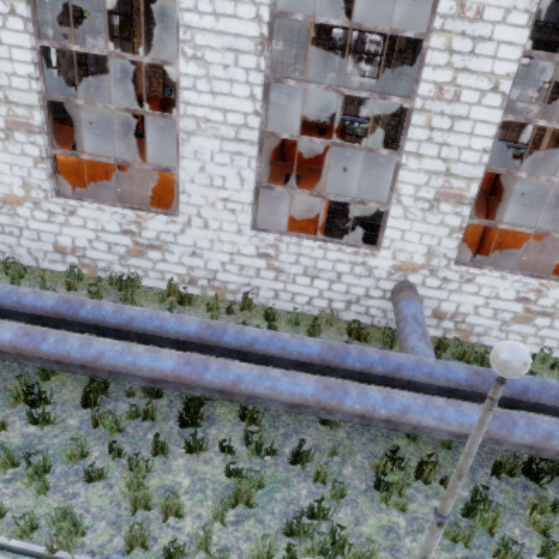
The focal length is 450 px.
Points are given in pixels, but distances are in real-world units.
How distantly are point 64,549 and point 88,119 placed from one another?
1642cm

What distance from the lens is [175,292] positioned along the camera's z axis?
1069 centimetres

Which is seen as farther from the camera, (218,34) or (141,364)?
(218,34)

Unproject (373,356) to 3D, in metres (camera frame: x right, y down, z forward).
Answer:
(1.53, 1.26, 7.15)

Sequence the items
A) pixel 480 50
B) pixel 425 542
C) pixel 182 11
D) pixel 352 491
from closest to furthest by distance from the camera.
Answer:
pixel 425 542 < pixel 352 491 < pixel 480 50 < pixel 182 11

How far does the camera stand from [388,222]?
9.53m

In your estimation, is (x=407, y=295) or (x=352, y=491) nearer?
(x=352, y=491)

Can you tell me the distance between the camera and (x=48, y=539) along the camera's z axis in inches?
206

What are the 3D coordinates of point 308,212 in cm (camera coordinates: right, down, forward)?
(83, -181, 1268)

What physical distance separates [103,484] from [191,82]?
721 centimetres

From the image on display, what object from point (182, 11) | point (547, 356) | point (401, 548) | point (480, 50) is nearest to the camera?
point (401, 548)

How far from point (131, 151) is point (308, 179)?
500 centimetres

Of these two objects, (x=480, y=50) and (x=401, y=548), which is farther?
(x=480, y=50)

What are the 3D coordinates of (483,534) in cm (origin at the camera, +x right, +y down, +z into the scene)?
(279, 349, 578)

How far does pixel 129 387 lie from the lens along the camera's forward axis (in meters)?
7.39

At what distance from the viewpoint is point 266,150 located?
20.9 meters

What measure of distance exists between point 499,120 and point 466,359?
4.81m

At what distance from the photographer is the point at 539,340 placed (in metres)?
10.1

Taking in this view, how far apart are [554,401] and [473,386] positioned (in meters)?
1.29

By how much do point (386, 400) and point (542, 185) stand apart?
1596 centimetres

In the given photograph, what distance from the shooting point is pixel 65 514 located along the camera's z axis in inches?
210

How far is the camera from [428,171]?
8995 millimetres

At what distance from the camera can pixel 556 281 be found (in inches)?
378
